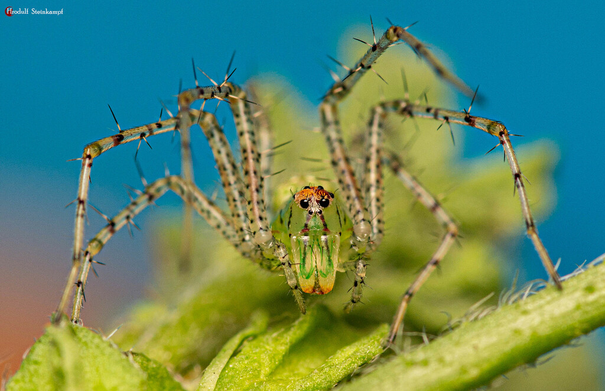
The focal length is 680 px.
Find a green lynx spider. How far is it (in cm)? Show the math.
Location: (253, 196)
Edges: (78, 206), (514, 159)
Apparent span = √((514 - 78)² + (206 - 159)²) = 439 px
True span ≈ 2.0 cm
Distance = focal length × true span / apparent span = 680 × 2.0 / 439 = 3.1 cm
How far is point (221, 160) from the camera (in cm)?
3.2
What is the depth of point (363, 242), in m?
0.03
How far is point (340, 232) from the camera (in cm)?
3.0
